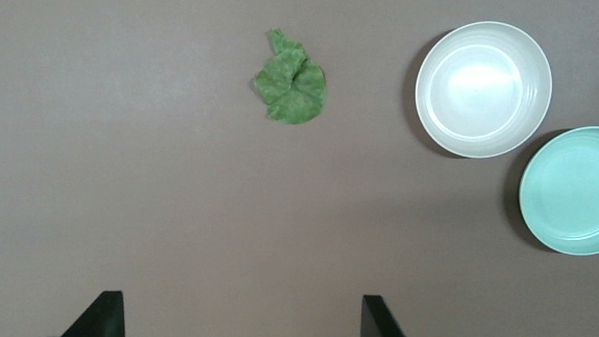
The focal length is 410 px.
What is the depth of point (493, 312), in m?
0.661
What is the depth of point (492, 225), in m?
0.642
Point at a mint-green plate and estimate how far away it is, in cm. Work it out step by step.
Position in the image: (563, 192)
Edges: (558, 136), (558, 251)
Size in pixels = 251 − 136 = 115 px
Actual size ≈ 18.1 cm
Depth = focal length × actual size ÷ size in pixels = 410 × 18.1 ÷ 115 = 64.5 cm
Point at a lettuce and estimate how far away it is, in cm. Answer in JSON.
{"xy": [292, 85], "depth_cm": 61.6}
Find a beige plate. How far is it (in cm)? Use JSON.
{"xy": [483, 90], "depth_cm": 60.8}
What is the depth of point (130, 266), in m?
0.665
